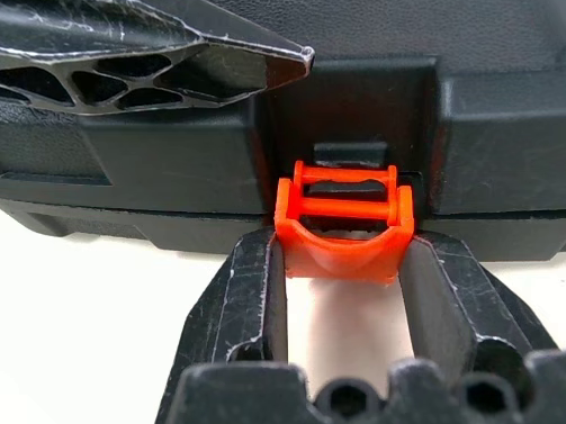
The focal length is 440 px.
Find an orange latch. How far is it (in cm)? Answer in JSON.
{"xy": [371, 260], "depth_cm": 9.9}
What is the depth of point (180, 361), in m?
0.061
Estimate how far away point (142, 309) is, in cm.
13.7
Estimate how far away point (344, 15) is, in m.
0.093
